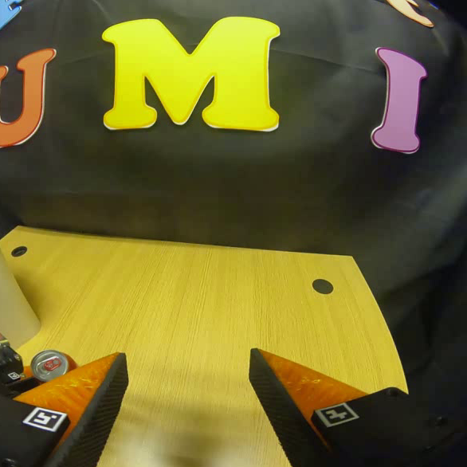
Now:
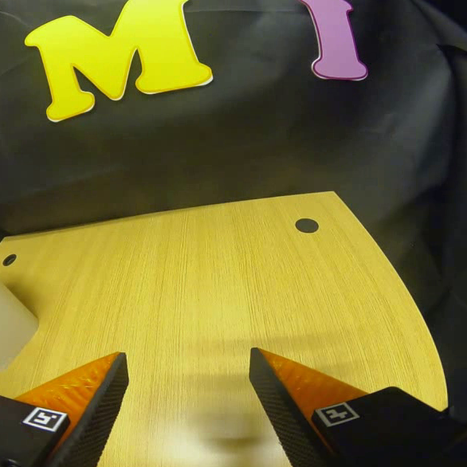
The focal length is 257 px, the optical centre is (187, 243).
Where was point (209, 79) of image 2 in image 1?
[274, 126]
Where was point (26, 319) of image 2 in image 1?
[29, 320]
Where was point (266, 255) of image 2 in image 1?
[280, 306]
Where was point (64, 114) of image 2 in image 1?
[122, 124]
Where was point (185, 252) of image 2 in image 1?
[203, 288]
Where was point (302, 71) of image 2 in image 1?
[361, 137]
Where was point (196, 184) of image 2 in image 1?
[229, 224]
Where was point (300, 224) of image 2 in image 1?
[316, 283]
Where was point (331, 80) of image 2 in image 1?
[384, 150]
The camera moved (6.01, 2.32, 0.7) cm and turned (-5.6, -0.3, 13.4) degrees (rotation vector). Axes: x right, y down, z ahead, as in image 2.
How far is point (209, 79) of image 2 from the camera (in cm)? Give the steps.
Match in image 1: (274, 126)
Lens distortion: too large to triangulate
Estimated depth: about 38.9 cm
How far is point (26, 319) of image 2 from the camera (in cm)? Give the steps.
Match in image 1: (29, 320)
Lens distortion: too large to triangulate
Estimated depth: about 40.0 cm
